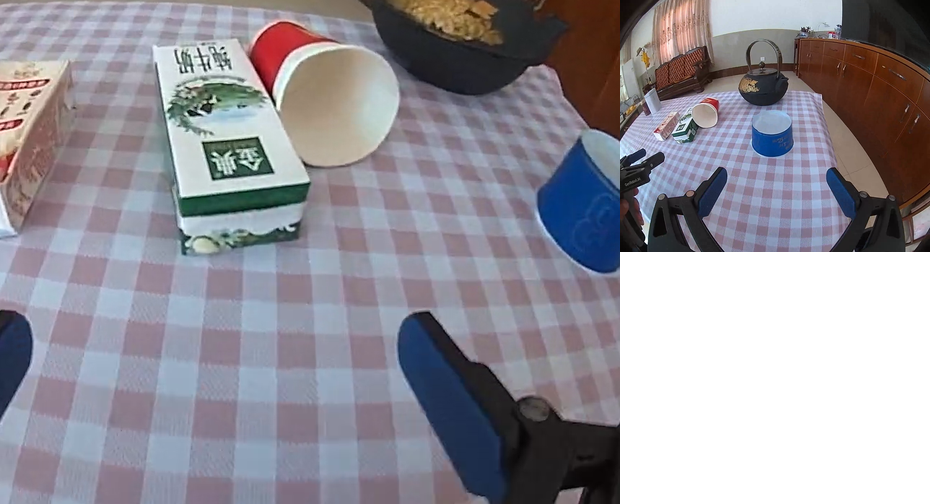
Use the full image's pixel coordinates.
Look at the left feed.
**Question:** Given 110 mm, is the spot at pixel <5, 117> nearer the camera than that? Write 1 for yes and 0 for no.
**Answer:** 0

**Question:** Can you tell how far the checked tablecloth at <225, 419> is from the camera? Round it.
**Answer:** 15 cm

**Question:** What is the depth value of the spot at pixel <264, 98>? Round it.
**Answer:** 20 cm

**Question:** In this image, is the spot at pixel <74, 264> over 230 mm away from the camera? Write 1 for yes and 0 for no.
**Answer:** 0

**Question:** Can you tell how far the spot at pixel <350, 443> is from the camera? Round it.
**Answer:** 15 cm

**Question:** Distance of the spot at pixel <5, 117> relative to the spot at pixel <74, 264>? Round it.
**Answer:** 9 cm

